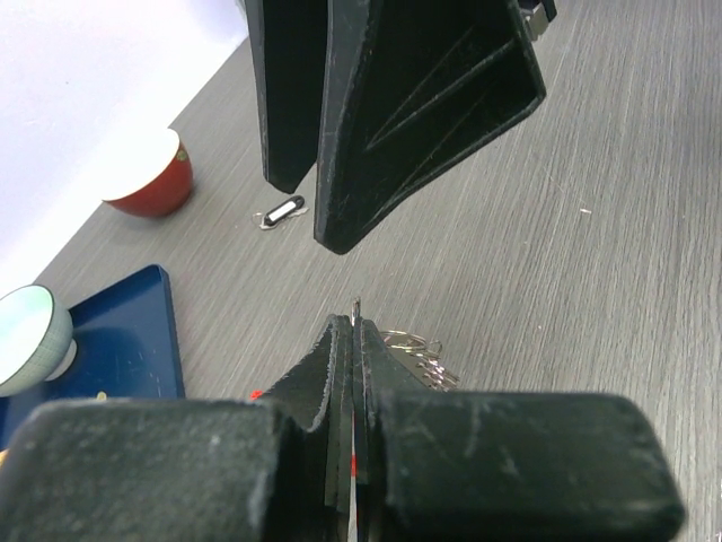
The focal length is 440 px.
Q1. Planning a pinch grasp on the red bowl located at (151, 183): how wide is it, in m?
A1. 0.102 meters.

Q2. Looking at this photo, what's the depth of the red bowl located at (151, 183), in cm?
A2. 47.8 centimeters.

